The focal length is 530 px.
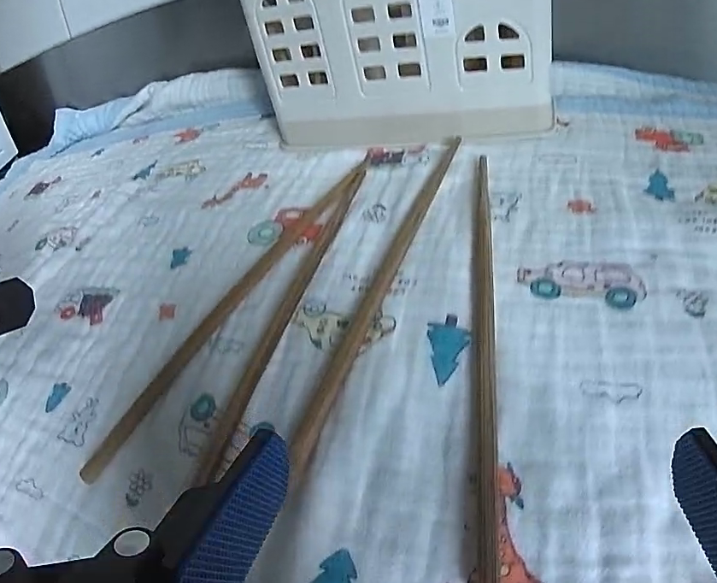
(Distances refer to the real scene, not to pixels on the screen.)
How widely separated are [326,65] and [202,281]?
0.15 m

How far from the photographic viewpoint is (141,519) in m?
0.18

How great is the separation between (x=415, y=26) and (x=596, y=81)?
0.547ft

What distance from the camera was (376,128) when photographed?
1.080 feet

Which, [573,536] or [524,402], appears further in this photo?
[524,402]

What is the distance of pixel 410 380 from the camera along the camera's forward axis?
19.4 cm

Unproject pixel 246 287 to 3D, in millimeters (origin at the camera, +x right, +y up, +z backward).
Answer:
(-56, 2, -258)

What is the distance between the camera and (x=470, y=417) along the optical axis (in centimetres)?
17.6

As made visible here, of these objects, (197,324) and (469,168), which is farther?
(469,168)

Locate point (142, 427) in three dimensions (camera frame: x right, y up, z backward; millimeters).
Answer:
(-97, -57, -211)

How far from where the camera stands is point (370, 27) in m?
0.28

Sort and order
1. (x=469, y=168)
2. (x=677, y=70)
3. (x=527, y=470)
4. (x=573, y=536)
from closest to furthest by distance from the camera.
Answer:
(x=573, y=536), (x=527, y=470), (x=469, y=168), (x=677, y=70)

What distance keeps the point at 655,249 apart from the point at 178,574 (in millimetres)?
227

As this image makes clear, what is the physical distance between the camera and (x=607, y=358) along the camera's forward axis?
17.9cm

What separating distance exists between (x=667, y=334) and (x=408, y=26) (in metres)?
0.22

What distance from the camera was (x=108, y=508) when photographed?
185 millimetres

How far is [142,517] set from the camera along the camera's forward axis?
17.9 cm
